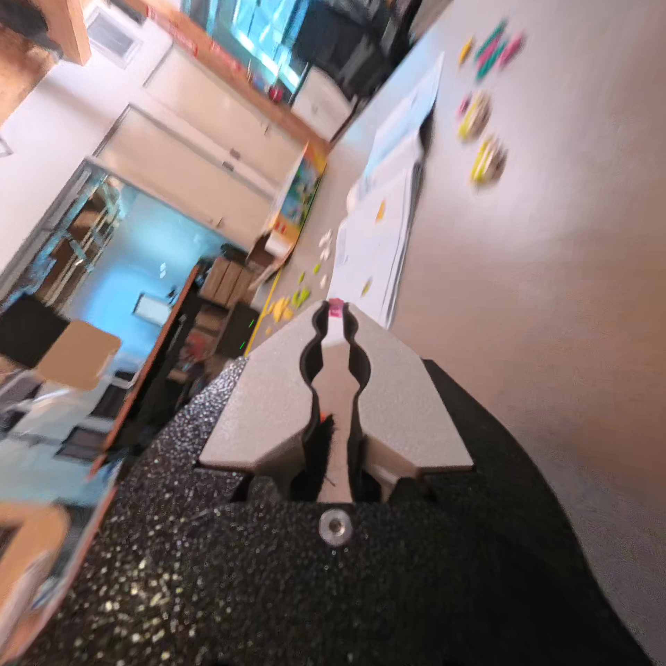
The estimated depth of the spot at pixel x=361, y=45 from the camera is 1.62 m.
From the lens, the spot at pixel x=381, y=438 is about 0.07 m away.
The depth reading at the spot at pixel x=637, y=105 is 0.14 m.
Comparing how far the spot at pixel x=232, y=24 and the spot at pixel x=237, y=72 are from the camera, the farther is the spot at pixel x=232, y=24.
